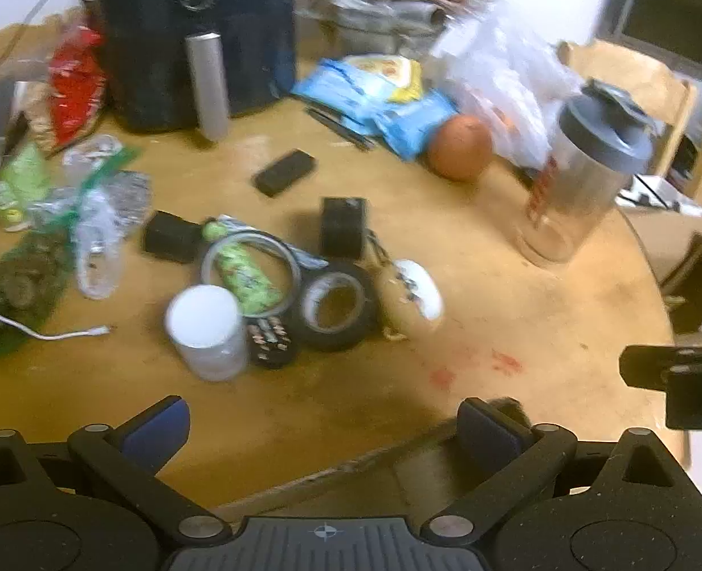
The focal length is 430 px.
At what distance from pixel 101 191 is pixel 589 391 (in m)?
0.527

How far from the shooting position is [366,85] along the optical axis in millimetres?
526

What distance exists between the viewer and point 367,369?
1.119 ft

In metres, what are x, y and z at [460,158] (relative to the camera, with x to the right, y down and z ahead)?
(0.124, -0.143, 0.453)

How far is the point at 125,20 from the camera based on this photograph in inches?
14.02

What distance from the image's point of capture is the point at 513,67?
455 mm

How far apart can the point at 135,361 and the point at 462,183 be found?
40.0cm

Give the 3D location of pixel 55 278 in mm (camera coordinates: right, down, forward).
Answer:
(-280, -10, 334)

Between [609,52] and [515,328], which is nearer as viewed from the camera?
[515,328]

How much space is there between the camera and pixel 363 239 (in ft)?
1.184

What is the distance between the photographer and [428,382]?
0.339m

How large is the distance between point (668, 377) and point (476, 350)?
23.2cm

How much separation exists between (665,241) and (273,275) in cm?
70.7

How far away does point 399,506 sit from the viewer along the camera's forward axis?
274 mm

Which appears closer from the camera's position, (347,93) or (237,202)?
(237,202)

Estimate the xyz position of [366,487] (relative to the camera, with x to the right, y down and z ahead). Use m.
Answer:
(0.013, 0.144, 0.279)

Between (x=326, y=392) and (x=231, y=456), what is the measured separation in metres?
0.090

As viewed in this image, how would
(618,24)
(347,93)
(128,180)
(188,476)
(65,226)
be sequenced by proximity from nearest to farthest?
(188,476)
(65,226)
(128,180)
(347,93)
(618,24)

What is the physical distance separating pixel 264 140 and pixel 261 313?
10.10 inches

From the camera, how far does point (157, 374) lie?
0.318 meters

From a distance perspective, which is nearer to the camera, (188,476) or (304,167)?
(188,476)

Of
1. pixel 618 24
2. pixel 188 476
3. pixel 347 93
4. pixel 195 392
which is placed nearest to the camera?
pixel 188 476

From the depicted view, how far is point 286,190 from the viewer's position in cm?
45.0
